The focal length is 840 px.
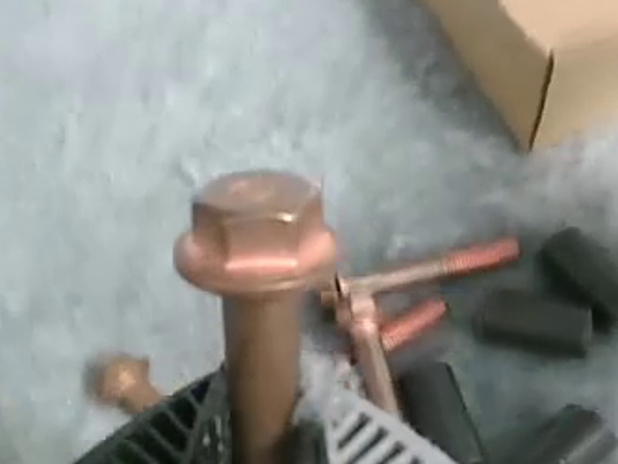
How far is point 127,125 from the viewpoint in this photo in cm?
35.3

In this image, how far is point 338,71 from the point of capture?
1.182 feet

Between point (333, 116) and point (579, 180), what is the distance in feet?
0.328

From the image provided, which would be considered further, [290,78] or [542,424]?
[290,78]

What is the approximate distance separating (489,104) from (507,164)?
0.032 metres

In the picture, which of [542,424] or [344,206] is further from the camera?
[344,206]

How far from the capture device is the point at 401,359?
279mm

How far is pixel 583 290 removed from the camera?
277mm

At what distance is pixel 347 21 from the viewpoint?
1.242 ft

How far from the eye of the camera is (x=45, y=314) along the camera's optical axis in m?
0.301

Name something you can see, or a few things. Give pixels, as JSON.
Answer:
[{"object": "copper bolt", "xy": [257, 234]}]

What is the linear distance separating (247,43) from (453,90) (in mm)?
95

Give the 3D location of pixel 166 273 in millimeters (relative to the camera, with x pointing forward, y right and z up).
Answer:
(306, -53, -15)

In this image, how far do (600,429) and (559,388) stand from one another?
0.022m

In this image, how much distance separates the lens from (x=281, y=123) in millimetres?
346

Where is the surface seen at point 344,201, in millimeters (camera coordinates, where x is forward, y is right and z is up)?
(319, 13, 12)

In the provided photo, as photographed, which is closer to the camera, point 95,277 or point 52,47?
point 95,277

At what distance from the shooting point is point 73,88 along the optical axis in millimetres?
369
